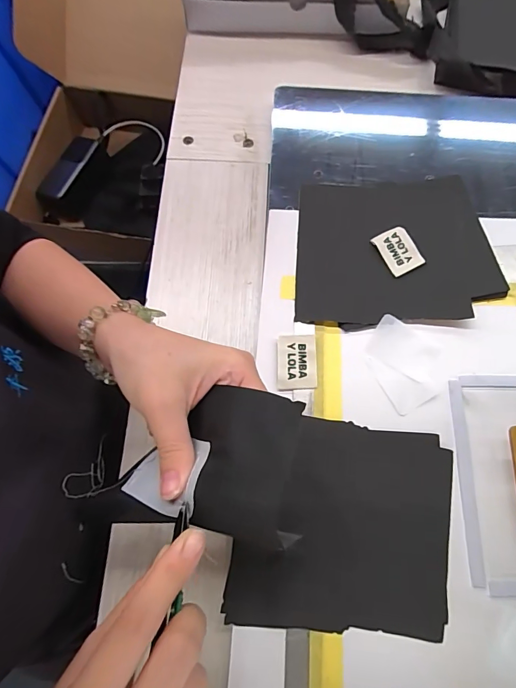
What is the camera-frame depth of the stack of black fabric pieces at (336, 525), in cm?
31.2
